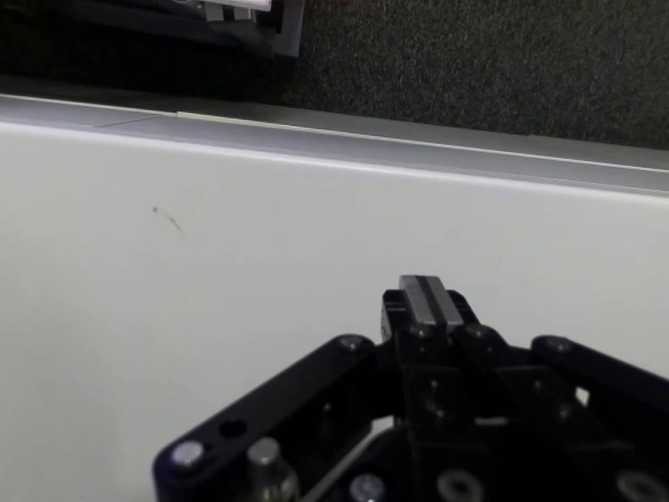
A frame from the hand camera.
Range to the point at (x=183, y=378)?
31.9 centimetres
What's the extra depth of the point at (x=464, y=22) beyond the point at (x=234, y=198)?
82.1 centimetres
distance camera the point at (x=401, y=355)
11.3 centimetres
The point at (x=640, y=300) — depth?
31.3 centimetres
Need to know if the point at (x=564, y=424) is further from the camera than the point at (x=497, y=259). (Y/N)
N
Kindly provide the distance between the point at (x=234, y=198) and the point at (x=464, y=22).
102.4 centimetres
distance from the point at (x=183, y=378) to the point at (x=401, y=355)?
24.5 centimetres
